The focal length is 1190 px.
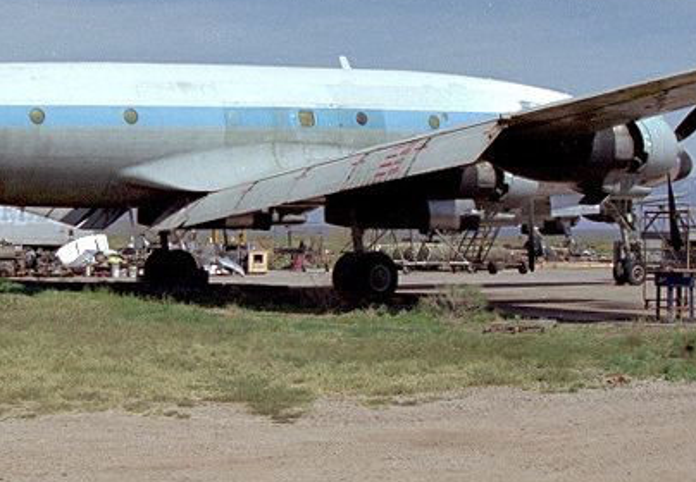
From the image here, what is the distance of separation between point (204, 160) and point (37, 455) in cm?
1338

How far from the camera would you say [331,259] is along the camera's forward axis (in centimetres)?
4317

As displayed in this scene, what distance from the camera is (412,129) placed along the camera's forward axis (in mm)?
23016

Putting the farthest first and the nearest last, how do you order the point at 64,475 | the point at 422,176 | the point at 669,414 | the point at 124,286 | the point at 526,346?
the point at 124,286
the point at 422,176
the point at 526,346
the point at 669,414
the point at 64,475

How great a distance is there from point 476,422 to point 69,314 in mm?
8468

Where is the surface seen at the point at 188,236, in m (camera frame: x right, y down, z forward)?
(-4.59, -0.11, 34.34)

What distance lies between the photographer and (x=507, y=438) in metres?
8.86

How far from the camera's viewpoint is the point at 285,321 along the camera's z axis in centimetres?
1701

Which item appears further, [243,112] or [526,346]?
[243,112]

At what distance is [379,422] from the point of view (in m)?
9.37

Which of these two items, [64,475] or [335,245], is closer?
[64,475]

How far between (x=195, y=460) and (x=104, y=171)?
12879mm

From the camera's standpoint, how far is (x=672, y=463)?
8.05m

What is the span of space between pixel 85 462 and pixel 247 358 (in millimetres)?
5193

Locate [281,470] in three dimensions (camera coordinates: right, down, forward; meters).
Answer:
(-0.42, 1.42, 7.52)

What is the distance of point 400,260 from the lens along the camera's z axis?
3592 centimetres

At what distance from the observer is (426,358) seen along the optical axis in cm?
1287

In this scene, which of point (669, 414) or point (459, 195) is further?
point (459, 195)

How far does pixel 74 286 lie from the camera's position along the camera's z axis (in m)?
24.3

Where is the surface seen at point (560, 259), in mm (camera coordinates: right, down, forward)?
(7795, 618, 46490)

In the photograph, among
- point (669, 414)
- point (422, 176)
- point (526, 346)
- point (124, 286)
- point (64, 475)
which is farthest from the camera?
point (124, 286)

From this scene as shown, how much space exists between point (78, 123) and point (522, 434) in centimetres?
1233

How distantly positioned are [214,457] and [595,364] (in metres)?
5.98
